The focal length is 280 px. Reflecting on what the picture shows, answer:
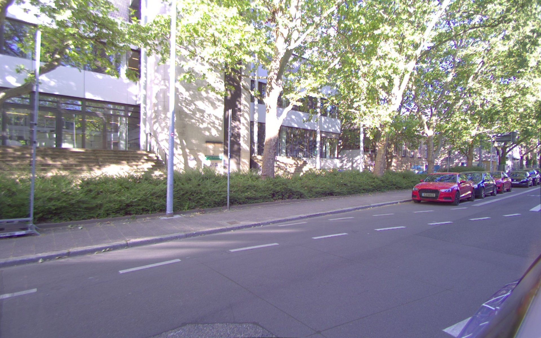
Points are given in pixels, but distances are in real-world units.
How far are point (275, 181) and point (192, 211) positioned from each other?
3.94m

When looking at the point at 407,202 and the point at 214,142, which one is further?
the point at 214,142

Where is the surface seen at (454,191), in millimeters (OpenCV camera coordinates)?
(8000, 1069, 11927)

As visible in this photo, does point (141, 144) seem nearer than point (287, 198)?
No

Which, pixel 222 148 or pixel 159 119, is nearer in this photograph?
pixel 159 119

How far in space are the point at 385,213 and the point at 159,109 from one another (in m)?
13.3

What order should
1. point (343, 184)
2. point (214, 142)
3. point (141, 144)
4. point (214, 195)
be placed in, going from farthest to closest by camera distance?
point (214, 142) > point (141, 144) > point (343, 184) > point (214, 195)

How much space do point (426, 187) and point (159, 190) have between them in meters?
11.1

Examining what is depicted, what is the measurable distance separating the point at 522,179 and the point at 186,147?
28.6 metres

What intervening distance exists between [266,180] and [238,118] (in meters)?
9.14

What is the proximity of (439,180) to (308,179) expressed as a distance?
5966 mm

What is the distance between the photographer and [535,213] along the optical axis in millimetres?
9331

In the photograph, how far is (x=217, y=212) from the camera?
28.4 feet

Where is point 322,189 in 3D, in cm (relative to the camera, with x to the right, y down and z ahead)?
(253, 105, 1280)

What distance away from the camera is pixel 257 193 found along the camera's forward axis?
10401mm

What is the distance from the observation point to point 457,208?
10717 mm

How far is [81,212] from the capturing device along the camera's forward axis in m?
6.94

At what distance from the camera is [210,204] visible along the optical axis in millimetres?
9121

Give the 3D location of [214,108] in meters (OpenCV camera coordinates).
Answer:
(-3.36, -3.59, 18.10)

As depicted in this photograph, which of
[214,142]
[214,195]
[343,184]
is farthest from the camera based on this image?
[214,142]

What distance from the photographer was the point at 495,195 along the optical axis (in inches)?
622

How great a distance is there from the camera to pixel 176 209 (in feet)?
27.4

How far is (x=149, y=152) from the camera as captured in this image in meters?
16.3
